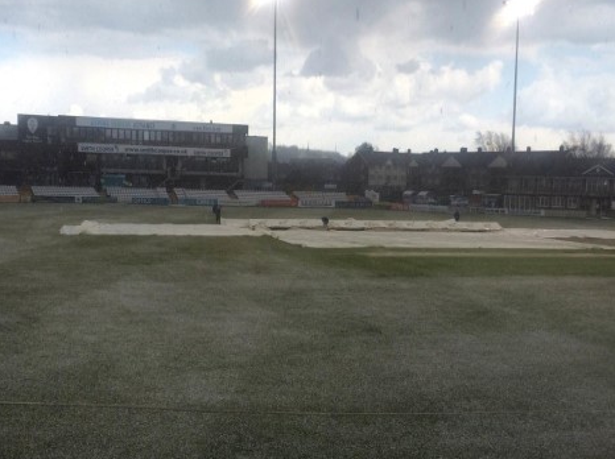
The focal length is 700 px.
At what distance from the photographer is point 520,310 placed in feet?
63.8

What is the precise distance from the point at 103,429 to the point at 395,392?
15.6 ft

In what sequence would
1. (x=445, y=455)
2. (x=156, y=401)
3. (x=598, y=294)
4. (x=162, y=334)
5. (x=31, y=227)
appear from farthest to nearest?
1. (x=31, y=227)
2. (x=598, y=294)
3. (x=162, y=334)
4. (x=156, y=401)
5. (x=445, y=455)

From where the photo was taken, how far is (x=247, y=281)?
24.1m

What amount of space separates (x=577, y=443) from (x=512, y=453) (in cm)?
108

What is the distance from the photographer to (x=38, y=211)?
62.7 m

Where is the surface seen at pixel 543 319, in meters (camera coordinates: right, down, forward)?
(6.26, 2.40, 18.13)

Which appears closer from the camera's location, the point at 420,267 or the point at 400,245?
the point at 420,267

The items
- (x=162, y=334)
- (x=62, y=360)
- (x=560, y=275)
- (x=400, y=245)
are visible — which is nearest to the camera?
(x=62, y=360)

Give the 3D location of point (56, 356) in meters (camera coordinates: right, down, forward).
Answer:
(-4.90, 2.50, 13.68)

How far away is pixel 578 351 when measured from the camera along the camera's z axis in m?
14.8

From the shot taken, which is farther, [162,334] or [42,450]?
[162,334]

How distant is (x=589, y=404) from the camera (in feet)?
36.5

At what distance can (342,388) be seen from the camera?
1181cm

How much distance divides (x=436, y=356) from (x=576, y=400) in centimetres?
335

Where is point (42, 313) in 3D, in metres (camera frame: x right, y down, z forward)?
(-6.73, 2.15, 17.94)

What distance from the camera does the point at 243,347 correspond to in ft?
48.3

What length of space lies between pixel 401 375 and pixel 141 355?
204 inches

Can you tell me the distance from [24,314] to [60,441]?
924cm

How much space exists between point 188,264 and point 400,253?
11.0 metres

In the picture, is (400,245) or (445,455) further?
(400,245)

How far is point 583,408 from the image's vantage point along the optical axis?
1093 centimetres

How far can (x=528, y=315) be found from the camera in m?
18.7
